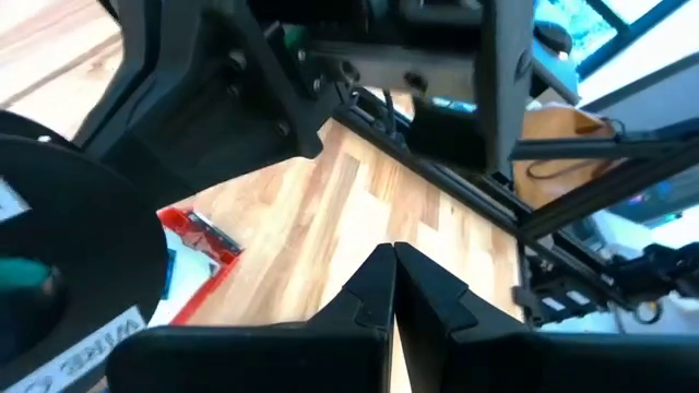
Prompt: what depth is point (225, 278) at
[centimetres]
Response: 29.4

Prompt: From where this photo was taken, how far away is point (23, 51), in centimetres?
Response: 30.2

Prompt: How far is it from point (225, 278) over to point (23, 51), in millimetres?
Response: 262

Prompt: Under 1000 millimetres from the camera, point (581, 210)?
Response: yes

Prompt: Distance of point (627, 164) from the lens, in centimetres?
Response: 43.1

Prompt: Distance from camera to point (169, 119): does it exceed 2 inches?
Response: yes

